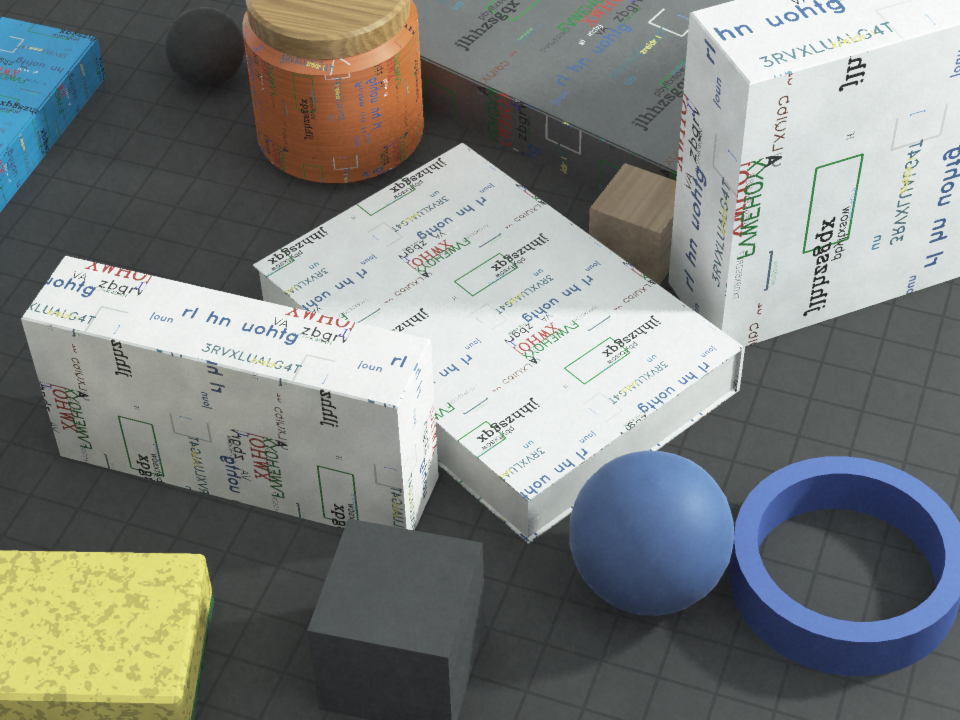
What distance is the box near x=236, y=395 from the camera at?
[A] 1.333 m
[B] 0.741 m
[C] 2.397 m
B
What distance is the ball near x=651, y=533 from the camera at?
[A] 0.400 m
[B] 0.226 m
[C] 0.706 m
C
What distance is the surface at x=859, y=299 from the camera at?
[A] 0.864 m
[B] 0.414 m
A
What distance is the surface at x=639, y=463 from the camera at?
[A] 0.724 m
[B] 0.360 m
A
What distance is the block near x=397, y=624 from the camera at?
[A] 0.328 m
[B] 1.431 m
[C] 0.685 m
C
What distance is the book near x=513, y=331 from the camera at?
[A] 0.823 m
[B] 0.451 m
A
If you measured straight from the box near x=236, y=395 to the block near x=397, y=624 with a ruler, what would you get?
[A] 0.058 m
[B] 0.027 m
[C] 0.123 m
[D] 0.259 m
C
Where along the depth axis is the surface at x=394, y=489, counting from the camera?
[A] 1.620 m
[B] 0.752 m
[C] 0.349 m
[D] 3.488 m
B
